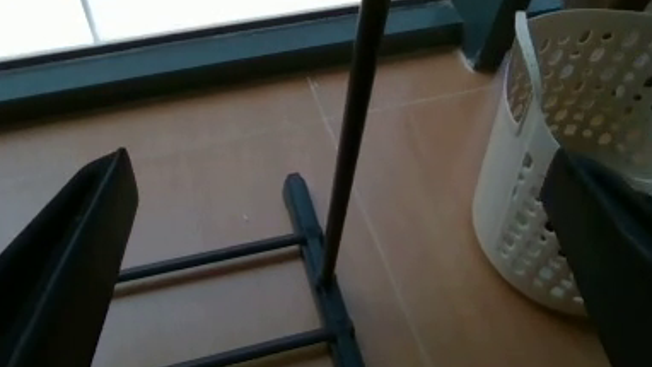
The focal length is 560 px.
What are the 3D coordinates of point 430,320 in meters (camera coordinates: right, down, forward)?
(0.156, 0.204, 0.831)

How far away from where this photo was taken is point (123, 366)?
75.8 cm

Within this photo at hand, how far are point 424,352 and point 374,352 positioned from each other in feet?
0.238

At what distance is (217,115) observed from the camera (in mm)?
994

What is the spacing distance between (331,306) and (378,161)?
0.280m

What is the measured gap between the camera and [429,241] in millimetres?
913

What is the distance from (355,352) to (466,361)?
164 millimetres

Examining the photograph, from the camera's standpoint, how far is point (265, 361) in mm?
778

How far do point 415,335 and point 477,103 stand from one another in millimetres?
480

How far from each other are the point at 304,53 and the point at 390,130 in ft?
0.743

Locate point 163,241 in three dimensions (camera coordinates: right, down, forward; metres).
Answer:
(-0.257, 0.091, 0.862)

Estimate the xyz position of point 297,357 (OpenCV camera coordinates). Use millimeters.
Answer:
(-41, 249, 786)

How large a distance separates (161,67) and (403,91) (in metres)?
0.460

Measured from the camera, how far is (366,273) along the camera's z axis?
86.1 centimetres

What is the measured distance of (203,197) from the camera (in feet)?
2.981

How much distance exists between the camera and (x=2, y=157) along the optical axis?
0.908 metres

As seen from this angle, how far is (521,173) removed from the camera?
0.731 meters

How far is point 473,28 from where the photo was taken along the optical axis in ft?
3.786
